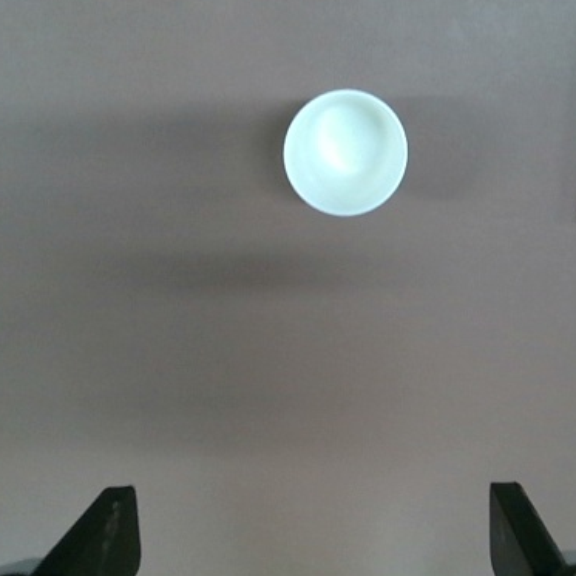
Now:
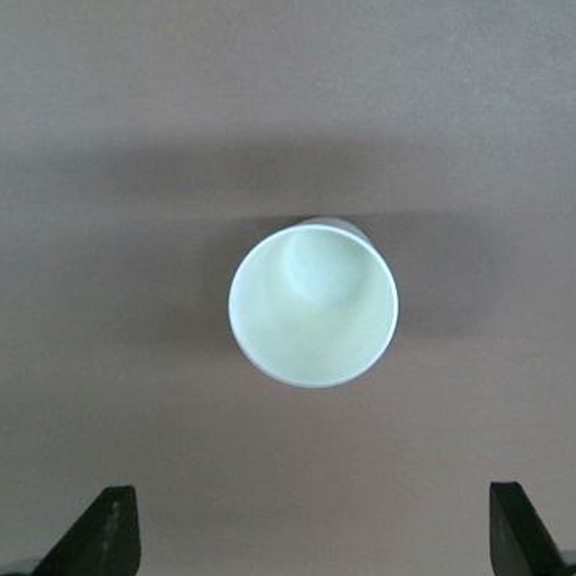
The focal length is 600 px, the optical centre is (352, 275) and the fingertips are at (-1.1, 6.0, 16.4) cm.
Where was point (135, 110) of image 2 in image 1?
[201, 9]
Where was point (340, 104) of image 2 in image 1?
[365, 7]
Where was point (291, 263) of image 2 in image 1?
[326, 132]
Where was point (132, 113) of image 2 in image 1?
[199, 12]
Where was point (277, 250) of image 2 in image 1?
[319, 114]
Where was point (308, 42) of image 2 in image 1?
out of view
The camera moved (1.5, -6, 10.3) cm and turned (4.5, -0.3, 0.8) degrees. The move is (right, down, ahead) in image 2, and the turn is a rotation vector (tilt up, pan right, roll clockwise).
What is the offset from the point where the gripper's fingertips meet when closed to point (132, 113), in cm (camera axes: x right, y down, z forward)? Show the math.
Same point in image 1: (199, 12)
Lens distortion: small
With the camera's turn undone = (199, 12) rotated by (-4.5, 0.3, -0.8) degrees = (204, 69)
Parallax in x = 204 - 132 = 72 px
Pixels from centre = 204 - 352 = -148 px
Depth = (focal length * move right - pixels from centre * move ahead) / parallax = (600 * 1.5 - (-148) * 10.3) / 72 = (900 - (-1524.4)) / 72 = 2424.4 / 72 = 33.7 cm
Right of the camera: about -12.4 cm
Down from the camera: about -9.2 cm
Offset = (right, down, depth) - fingertips = (-12.4, -9.2, 33.7) - (-1.1, 6.0, 16.4) = (-11.3, -15.2, 17.3) cm
Between the fingers? no
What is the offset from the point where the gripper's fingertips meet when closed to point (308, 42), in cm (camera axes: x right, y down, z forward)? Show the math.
Same point in image 1: out of view, so can't triangulate
Depth by eye: about 31.4 cm
Right of the camera = (x - centre x) * depth / focal length = (308 - 352) * 31.4 / 600 = -2.3 cm
Down from the camera = (y - centre y) * depth / focal length = (42 - 275) * 31.4 / 600 = -12.2 cm
Offset = (right, down, depth) - fingertips = (-2.3, -12.2, 31.4) - (-1.1, 6.0, 16.4) = (-1.2, -18.2, 15.0) cm
Between the fingers? no
